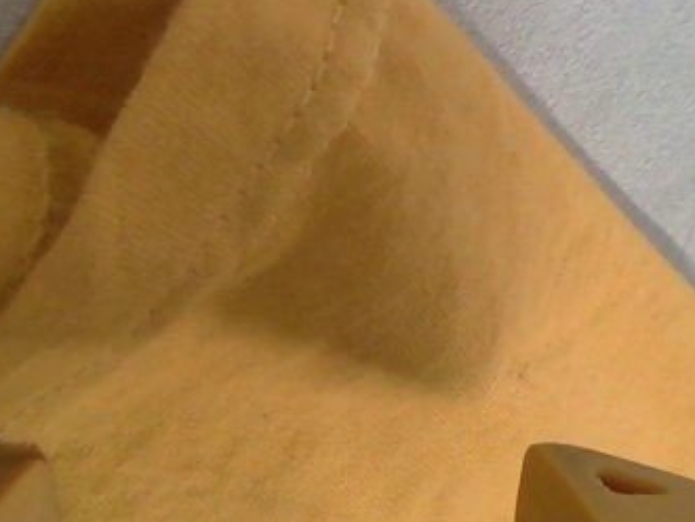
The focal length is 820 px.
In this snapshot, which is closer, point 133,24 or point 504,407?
point 133,24

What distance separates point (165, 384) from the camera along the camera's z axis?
0.324 ft

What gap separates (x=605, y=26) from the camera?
0.133 metres

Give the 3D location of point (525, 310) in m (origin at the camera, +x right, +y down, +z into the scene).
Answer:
(0.028, 0.008, 0.133)

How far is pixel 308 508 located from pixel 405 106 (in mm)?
61

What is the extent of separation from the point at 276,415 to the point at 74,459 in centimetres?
2.8

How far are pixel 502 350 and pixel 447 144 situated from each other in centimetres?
3.9

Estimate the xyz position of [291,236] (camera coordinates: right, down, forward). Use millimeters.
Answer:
(-7, -3, 99)

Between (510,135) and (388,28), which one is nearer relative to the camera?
(388,28)

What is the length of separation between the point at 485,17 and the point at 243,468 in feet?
0.232

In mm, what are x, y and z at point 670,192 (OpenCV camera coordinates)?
(61, -13, 160)

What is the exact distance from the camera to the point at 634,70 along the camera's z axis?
0.141 metres

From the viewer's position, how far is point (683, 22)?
14.6 centimetres

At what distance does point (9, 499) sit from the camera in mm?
80

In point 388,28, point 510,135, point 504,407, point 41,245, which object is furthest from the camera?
point 504,407

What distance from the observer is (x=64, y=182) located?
0.077m

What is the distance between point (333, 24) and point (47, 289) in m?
0.042

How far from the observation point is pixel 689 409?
0.184m

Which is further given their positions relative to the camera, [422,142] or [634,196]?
[634,196]

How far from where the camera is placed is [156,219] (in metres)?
0.082

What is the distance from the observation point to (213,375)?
4.06 inches

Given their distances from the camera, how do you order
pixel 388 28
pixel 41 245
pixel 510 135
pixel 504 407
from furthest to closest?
pixel 504 407 > pixel 510 135 > pixel 388 28 > pixel 41 245
